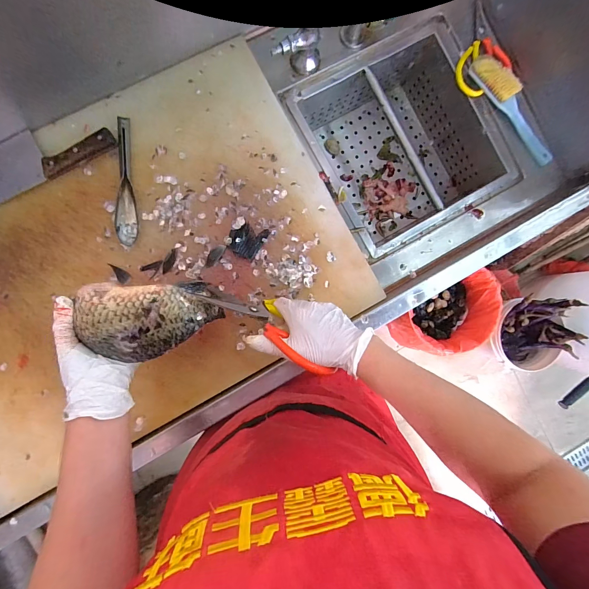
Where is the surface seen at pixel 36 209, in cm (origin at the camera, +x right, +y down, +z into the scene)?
(-40.5, -13.3, 48.7)

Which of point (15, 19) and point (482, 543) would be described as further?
point (15, 19)

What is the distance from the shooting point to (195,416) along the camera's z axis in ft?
1.611

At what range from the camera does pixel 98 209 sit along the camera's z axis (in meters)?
0.496

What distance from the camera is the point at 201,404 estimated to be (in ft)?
1.629

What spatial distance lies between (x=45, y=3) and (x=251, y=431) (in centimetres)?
55.0

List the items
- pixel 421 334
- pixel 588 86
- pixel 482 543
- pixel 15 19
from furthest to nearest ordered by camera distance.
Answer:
pixel 421 334 → pixel 588 86 → pixel 15 19 → pixel 482 543

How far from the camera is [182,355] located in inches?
19.29

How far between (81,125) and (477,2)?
27.18 inches

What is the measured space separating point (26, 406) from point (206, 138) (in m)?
0.508

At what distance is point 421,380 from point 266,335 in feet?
0.588

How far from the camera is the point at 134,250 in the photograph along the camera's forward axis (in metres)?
0.497

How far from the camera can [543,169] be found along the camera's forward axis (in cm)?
55.7

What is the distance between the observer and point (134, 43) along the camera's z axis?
444 millimetres

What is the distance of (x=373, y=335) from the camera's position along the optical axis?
1.199 feet

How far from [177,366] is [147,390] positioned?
2.36 inches

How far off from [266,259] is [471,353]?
1.173 metres

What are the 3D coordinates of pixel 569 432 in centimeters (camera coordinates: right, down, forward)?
(113.8, 57.1, 128.4)

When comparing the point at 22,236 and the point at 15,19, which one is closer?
the point at 15,19

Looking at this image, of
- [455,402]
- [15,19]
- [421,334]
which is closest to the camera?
[455,402]

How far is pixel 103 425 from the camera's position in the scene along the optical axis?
34.2 centimetres

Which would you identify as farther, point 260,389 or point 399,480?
point 260,389

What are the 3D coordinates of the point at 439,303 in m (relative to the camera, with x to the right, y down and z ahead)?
(0.484, 0.029, 1.036)
